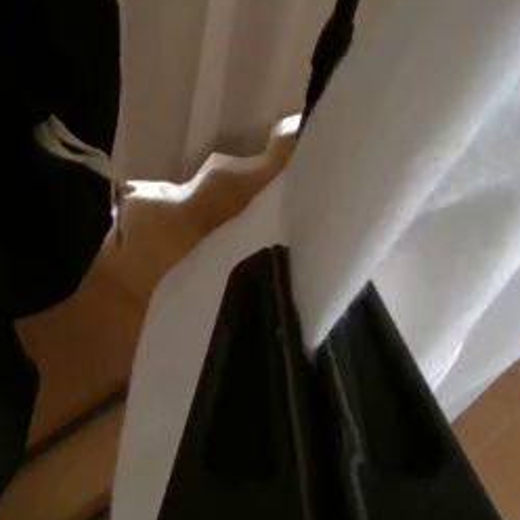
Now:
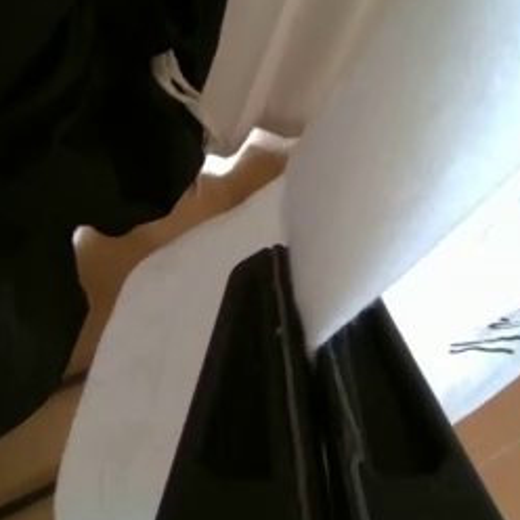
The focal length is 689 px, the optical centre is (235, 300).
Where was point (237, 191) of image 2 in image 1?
[195, 213]
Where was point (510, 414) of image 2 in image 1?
[507, 383]
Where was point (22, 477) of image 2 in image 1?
out of view
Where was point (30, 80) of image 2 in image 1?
out of view
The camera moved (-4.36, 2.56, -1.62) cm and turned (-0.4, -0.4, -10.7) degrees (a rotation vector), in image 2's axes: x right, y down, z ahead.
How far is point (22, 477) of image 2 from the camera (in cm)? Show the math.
Same point in image 1: out of view, so can't triangulate
Depth by eye ~ 115.4 cm
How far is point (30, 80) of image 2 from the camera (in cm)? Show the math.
Same point in image 1: out of view, so can't triangulate
Depth by eye ~ 27.1 cm
